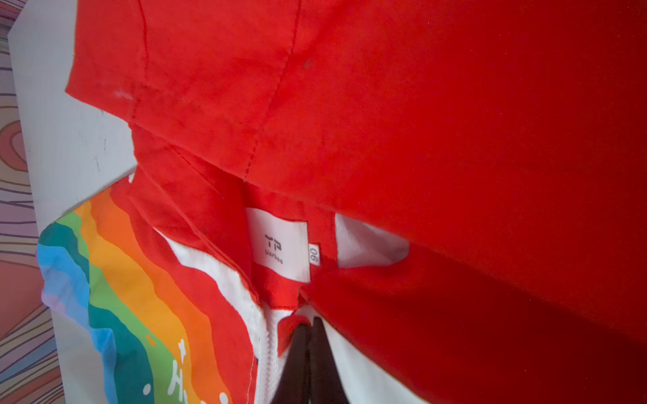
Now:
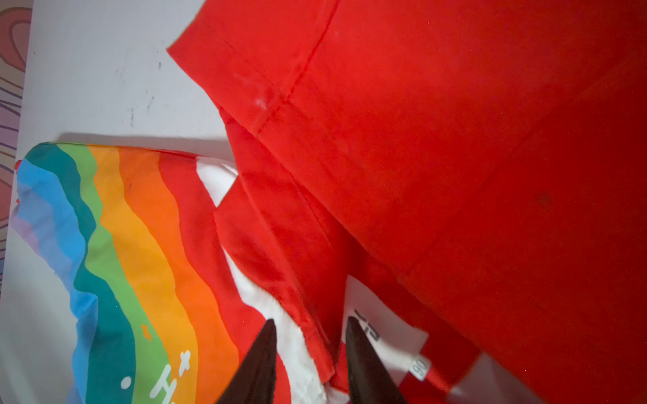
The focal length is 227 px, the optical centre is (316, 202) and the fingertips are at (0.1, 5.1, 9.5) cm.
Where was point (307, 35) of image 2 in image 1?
[137, 32]
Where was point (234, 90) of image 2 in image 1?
[109, 94]
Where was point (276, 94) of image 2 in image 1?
[136, 85]
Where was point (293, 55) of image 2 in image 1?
[136, 51]
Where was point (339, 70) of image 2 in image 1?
[166, 45]
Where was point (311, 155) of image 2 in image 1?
[168, 116]
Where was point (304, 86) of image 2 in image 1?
[151, 69]
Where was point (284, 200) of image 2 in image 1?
[164, 160]
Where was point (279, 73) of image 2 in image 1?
[133, 69]
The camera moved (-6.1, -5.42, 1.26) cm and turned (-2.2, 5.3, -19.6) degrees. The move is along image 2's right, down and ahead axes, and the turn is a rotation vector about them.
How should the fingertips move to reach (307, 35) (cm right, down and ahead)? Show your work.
Match in image 1: (137, 32)
Lens distortion: small
Corrected for the turn = (137, 32) rotated by (2.2, -5.3, 19.6) degrees = (172, -55)
Parallax in x = 172 - 307 = -135 px
Pixels from centre = 172 - 316 = -144 px
Depth = (focal length * move right - pixels from centre * move ahead) / parallax = (227 * (-6.1) - (-144) * 1.26) / (-135) = (-1384.7 - (-181.44)) / (-135) = -1203.26 / (-135) = 8.9 cm
Right of the camera: about -0.4 cm
Down from the camera: about -6.1 cm
Offset = (right, down, depth) - fingertips = (-0.4, -6.1, 8.9) - (0.1, 5.1, 9.5) = (-0.5, -11.2, -0.6) cm
Between the fingers? no
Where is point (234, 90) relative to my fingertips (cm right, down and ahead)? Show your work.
Match in image 1: (109, 94)
Lens distortion: small
Corrected for the turn = (109, 94) rotated by (2.2, -5.3, 19.6) degrees = (119, -2)
Parallax in x = 119 - 234 = -115 px
Pixels from centre = 119 - 316 = -197 px
Depth = (focal length * move right - pixels from centre * move ahead) / parallax = (227 * (-6.1) - (-197) * 1.26) / (-115) = (-1384.7 - (-248.22)) / (-115) = -1136.48 / (-115) = 9.9 cm
Right of the camera: about -3.5 cm
Down from the camera: about -4.5 cm
Offset = (right, down, depth) - fingertips = (-3.5, -4.5, 9.9) - (0.1, 5.1, 9.5) = (-3.6, -9.6, 0.4) cm
Between the fingers? no
